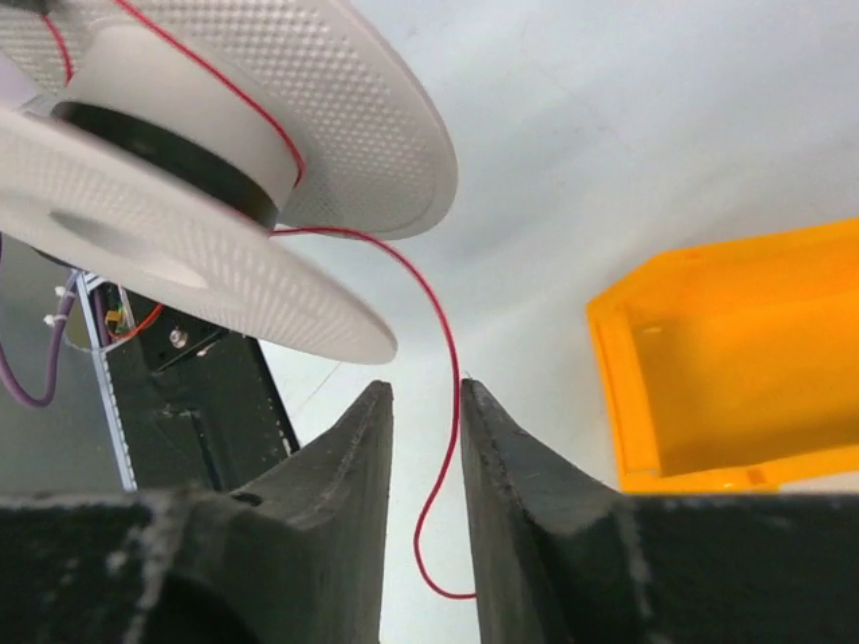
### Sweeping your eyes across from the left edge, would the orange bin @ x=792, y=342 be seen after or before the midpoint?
after

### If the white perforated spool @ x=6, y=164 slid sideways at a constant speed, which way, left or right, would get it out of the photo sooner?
left

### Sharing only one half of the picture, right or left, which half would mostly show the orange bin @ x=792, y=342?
right

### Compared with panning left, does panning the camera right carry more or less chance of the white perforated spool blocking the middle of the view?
less

